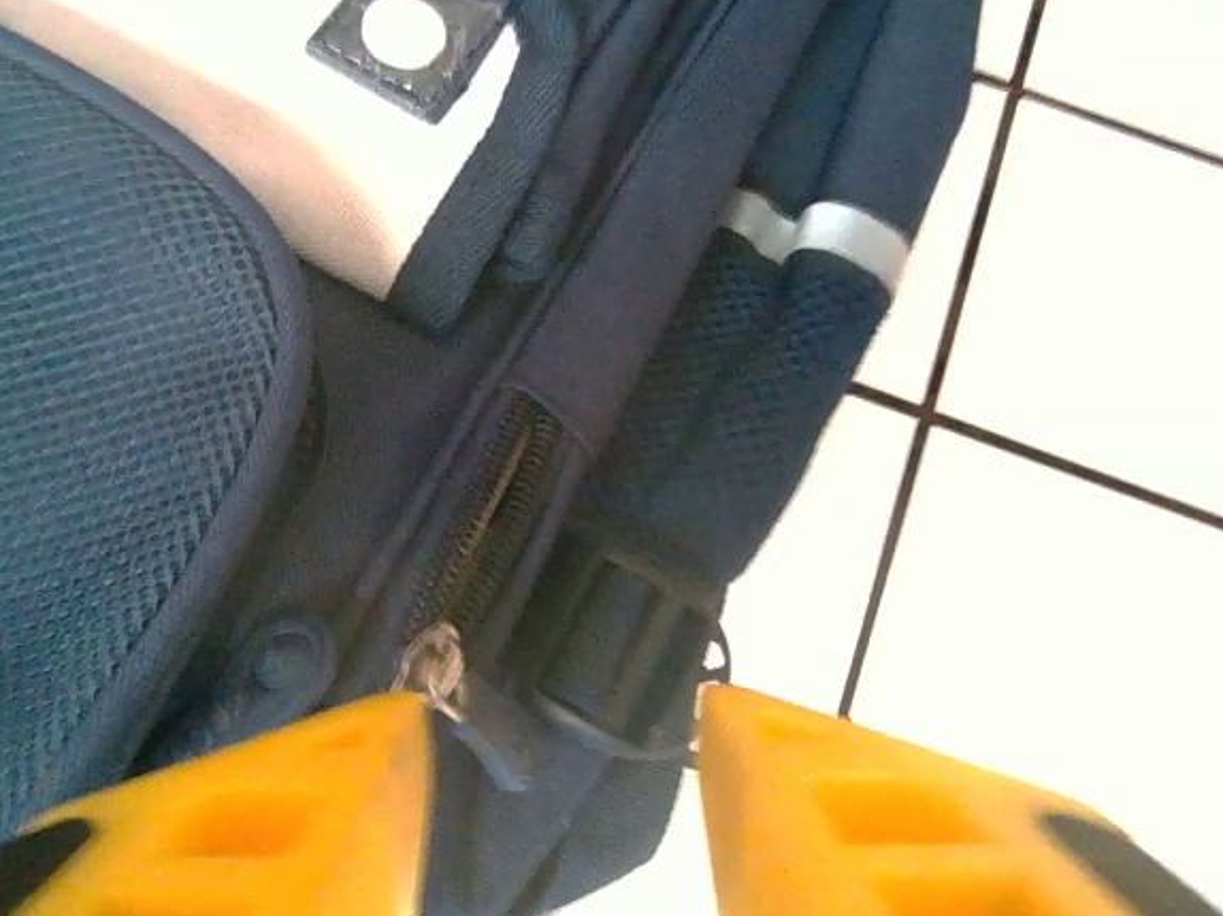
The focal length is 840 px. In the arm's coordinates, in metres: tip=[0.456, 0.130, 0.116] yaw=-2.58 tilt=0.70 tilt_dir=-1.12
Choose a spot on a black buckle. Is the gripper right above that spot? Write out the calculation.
Black buckle: pixel (610, 640)
Spot straight below the gripper: (534, 695)
Offset right in the picture ≈ 0.013 m
Offset up in the picture ≈ 0.008 m
Picture right, in the arm's axes = (cos(yaw), sin(yaw)) = (cos(-2.58), sin(-2.58)) = (-0.846, -0.533)
Picture up, in the arm's axes = (-sin(yaw), cos(yaw)) = (0.533, -0.846)
Move = offset right × picture right + offset up × picture up = 0.013 × (-0.846, -0.533) + 0.008 × (0.533, -0.846) = (-0.007, -0.014) m
Target = tip + move = (0.456, 0.130) + (-0.007, -0.014) = (0.449, 0.116) m
Length of the move = √((-0.007)² + (-0.014)²) = 0.016 m
Lined up (within 0.02 m)? 0.016 < 0.02, so yes
